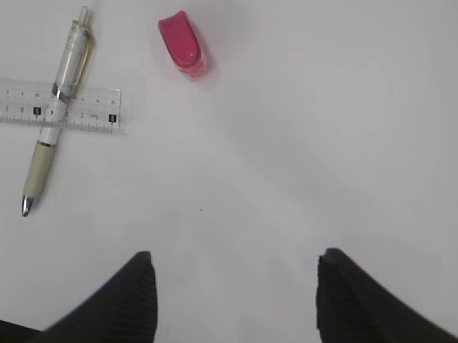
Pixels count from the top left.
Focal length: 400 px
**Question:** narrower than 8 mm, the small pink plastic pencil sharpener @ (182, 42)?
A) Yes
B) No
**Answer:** B) No

